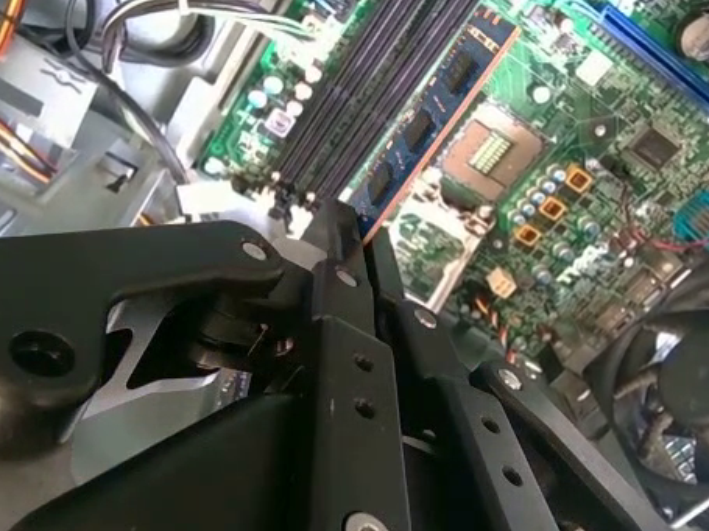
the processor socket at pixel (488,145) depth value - 30 centimeters
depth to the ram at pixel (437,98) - 16 centimeters
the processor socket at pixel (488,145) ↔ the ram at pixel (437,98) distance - 15 centimeters
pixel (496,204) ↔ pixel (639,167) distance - 7 centimeters
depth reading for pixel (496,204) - 32 centimeters
